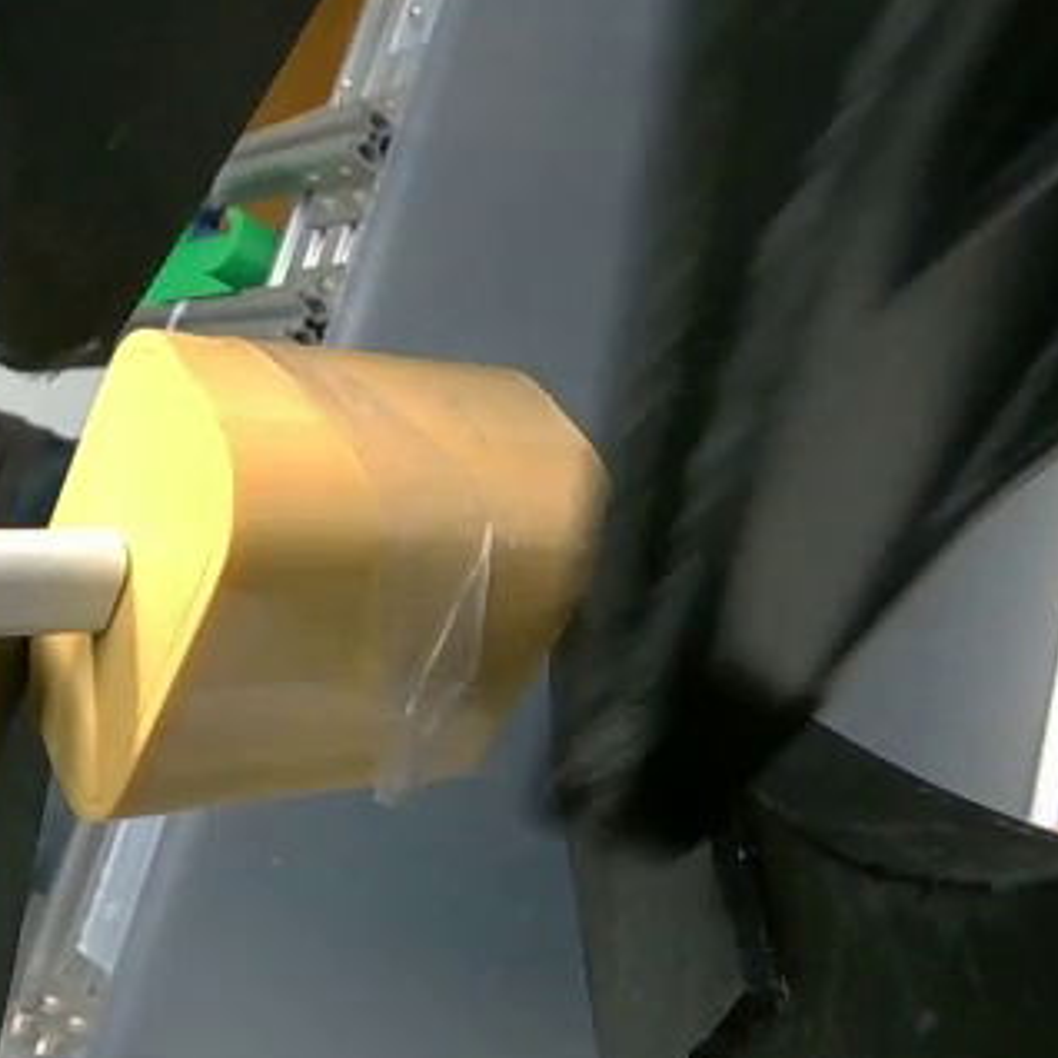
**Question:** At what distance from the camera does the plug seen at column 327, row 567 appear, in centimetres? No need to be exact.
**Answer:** Close to 11 centimetres.

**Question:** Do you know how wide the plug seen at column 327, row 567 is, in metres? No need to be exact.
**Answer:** About 0.04 metres across.

